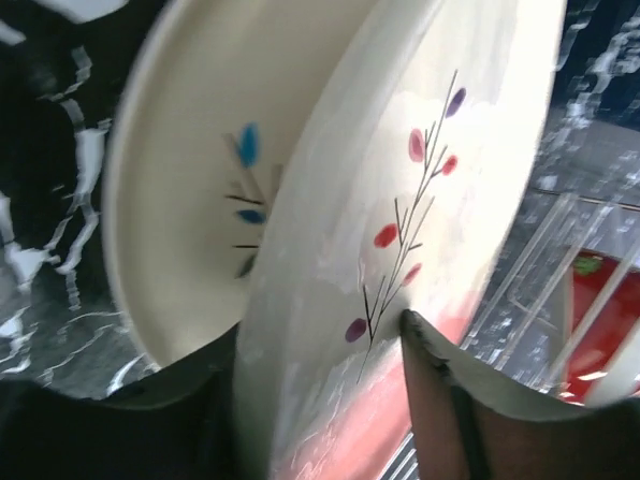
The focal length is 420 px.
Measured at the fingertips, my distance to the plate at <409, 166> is 6.4 cm.
